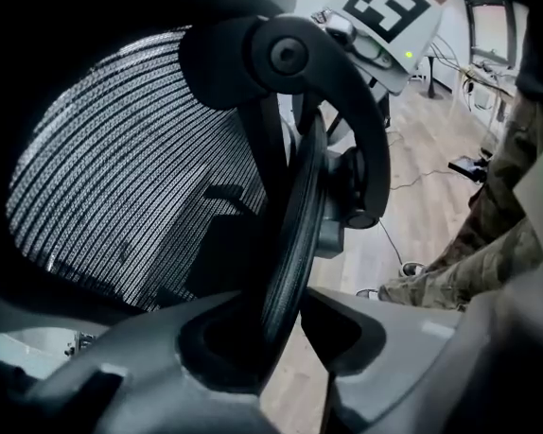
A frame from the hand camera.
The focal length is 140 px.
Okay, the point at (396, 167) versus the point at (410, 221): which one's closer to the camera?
the point at (410, 221)
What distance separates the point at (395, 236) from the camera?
around 727 mm
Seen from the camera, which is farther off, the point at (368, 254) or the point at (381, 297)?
the point at (368, 254)
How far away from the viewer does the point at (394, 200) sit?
around 836 mm
